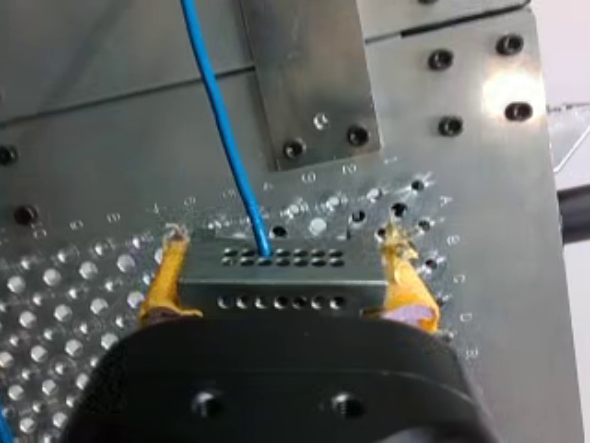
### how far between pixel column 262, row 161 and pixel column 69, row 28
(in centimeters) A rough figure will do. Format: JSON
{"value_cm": 11}

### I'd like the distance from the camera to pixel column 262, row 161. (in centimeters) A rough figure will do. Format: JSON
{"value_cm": 27}

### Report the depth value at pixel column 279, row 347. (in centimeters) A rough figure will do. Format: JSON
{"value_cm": 8}

